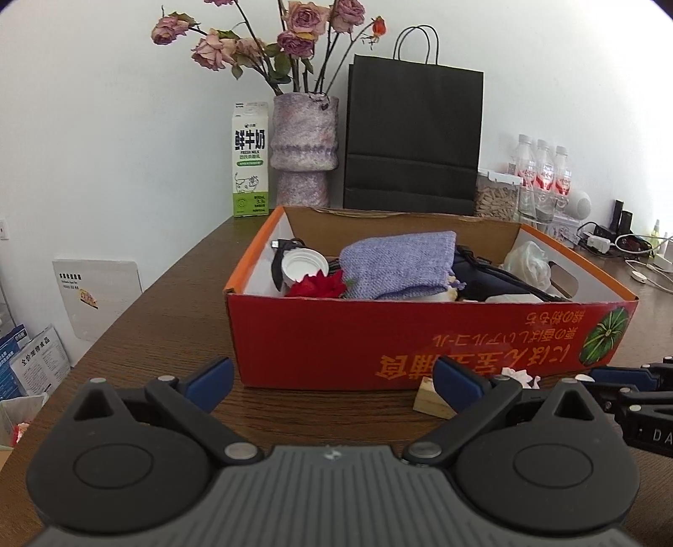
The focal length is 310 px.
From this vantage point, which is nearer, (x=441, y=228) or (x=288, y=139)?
(x=441, y=228)

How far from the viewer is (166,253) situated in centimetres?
74.8

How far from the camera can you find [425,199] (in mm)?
563

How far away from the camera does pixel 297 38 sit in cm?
37.3

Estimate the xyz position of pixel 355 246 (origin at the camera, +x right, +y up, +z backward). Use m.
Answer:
(0.018, 0.030, -0.270)

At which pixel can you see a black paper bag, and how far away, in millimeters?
(414,138), 522 millimeters

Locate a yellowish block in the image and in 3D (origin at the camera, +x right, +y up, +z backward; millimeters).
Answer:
(428, 399), at (57, -71, -174)

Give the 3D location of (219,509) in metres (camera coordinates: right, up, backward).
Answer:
(-0.019, -0.038, -0.040)

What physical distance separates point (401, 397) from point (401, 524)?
16.0 cm

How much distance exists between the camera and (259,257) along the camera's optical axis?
0.228 meters

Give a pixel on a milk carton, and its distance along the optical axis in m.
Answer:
(250, 160), 0.560 m

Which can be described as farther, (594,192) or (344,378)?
(594,192)

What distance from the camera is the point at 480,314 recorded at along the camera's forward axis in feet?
0.548

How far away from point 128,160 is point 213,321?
66.3 cm

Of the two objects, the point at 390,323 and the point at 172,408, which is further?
the point at 390,323

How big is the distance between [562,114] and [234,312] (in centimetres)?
86.2

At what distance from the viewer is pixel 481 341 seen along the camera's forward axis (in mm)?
177

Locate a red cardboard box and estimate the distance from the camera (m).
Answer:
(378, 332), 0.171 m

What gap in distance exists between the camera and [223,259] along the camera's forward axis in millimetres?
400

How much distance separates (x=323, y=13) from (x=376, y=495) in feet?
1.831

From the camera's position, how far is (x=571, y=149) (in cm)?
58.9
